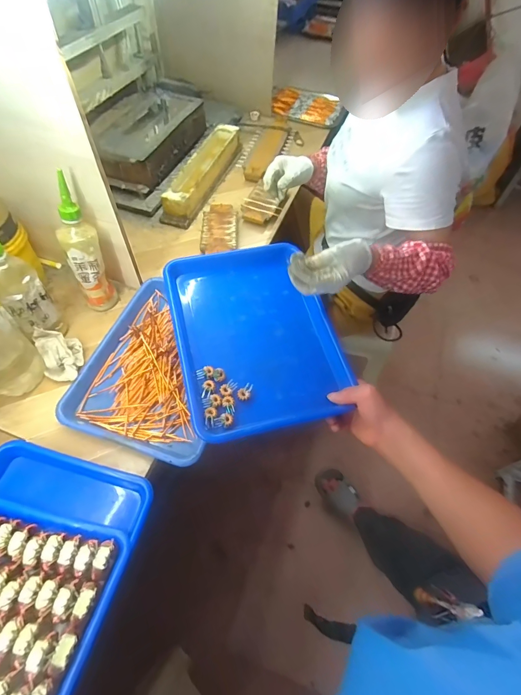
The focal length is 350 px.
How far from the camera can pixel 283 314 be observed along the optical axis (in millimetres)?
612

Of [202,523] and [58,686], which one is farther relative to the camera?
[202,523]

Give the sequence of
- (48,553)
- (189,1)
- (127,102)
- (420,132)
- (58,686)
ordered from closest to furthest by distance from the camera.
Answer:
(58,686), (48,553), (420,132), (127,102), (189,1)

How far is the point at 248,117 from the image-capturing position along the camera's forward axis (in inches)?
46.78

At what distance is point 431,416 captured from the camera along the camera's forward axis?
1.407 m

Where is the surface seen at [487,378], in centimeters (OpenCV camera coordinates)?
(100.6, 13.8, 154.2)

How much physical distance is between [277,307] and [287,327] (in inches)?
1.71

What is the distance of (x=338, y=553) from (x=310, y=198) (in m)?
1.123

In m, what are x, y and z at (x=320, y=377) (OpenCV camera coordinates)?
(0.096, 0.048, 0.556)

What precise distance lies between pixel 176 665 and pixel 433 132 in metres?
1.269

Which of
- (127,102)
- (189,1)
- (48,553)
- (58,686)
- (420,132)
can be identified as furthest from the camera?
(189,1)

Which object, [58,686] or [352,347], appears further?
[352,347]

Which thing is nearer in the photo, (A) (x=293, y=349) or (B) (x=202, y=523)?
(A) (x=293, y=349)

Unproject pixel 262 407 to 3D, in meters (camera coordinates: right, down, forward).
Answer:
(0.003, 0.089, 0.516)

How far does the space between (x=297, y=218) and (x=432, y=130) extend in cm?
53.0

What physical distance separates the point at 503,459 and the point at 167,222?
1533 mm

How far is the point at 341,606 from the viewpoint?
104.8 centimetres

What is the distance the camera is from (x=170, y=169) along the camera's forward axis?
36.17 inches

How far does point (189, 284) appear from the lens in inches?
24.11

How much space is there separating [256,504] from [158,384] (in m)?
0.781

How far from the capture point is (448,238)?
2.055 m

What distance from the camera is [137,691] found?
772mm

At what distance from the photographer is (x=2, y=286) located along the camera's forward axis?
1.745 feet
